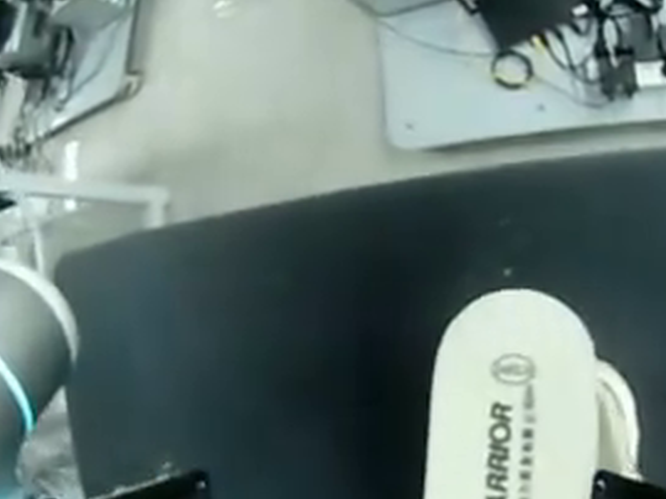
Estimate the camera's range to point (324, 38). Give it in inches.
50.3
Work out whether point (474, 218) or point (529, 384) is the more distant one.
point (474, 218)
How far is point (33, 398) from where the picture was taken? Give it in inches.
10.6
How far does point (356, 30) lie from the point of view of this shot? Give it in inches.
48.6
Estimate depth: point (388, 243). Give it in inches.
14.5
What's the depth to point (390, 203)? Give it in inches.
14.5
